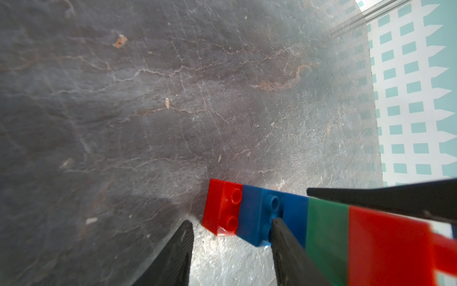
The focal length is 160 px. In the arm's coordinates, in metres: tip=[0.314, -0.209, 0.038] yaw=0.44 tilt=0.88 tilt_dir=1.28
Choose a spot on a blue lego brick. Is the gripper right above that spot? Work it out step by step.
Blue lego brick: at (262, 201)
Spot straight below the gripper: (221, 225)
Gap right in the image ≈ 0.017 m
Gap up in the image ≈ 0.014 m
Image right, in the arm's axes = (cos(yaw), sin(yaw)) = (cos(0.44), sin(0.44)) = (0.905, 0.426)
Image up, in the arm's axes = (-sin(yaw), cos(yaw)) = (-0.426, 0.905)
Move = gap right · image right + gap up · image up = 0.017 · (0.905, 0.426) + 0.014 · (-0.426, 0.905) = (0.009, 0.020) m
Target = tip + move = (0.314, -0.209) + (0.009, 0.020) = (0.323, -0.189) m
Length of the move = √(0.009² + 0.020²) = 0.022 m
Lined up (within 0.02 m)? 0.022 ≥ 0.02, so no
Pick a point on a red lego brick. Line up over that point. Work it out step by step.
Red lego brick: at (224, 197)
Spot straight below the gripper: (221, 225)
Gap right in the image ≈ 0.002 m
Gap up in the image ≈ 0.017 m
Image right, in the arm's axes = (cos(yaw), sin(yaw)) = (cos(0.44), sin(0.44)) = (0.905, 0.426)
Image up, in the arm's axes = (-sin(yaw), cos(yaw)) = (-0.426, 0.905)
Move = gap right · image right + gap up · image up = 0.002 · (0.905, 0.426) + 0.017 · (-0.426, 0.905) = (-0.005, 0.016) m
Target = tip + move = (0.314, -0.209) + (-0.005, 0.016) = (0.309, -0.193) m
Length of the move = √((-0.005)² + 0.016²) = 0.017 m
Already lined up (within 0.02 m)? 0.017 < 0.02, so yes
